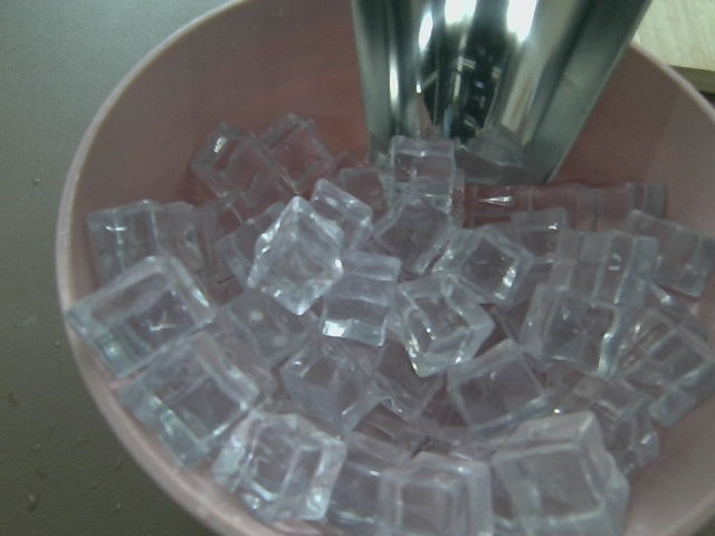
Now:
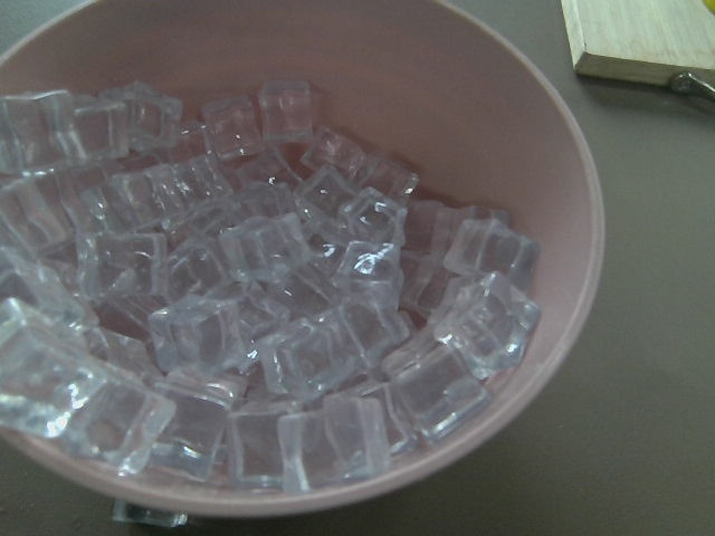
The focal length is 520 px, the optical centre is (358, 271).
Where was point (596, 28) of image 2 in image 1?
[653, 34]
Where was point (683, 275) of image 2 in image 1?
out of view
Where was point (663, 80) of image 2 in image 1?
out of view
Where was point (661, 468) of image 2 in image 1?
out of view
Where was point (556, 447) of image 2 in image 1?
hidden
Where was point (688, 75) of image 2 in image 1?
out of view
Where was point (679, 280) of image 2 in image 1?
out of view
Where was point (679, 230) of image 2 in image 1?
out of view
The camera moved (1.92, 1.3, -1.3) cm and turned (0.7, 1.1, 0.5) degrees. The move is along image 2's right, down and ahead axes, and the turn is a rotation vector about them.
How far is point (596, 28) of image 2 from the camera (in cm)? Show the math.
Same point in image 1: (653, 34)
Lens distortion: small
Corrected for the turn = (653, 34) rotated by (-0.7, -1.1, -0.5) degrees = (636, 42)
Disparity in x = 636 - 596 = 40 px
Pixels from centre = 636 - 358 = 278 px
Depth = (focal length * move right - pixels from centre * move ahead) / disparity = (520 * 1.92 - 278 * (-1.3)) / 40 = (998.4 - (-361.4)) / 40 = 1359.8 / 40 = 34.0 cm
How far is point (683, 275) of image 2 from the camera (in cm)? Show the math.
Same point in image 1: out of view, so can't triangulate
Depth: about 26.9 cm
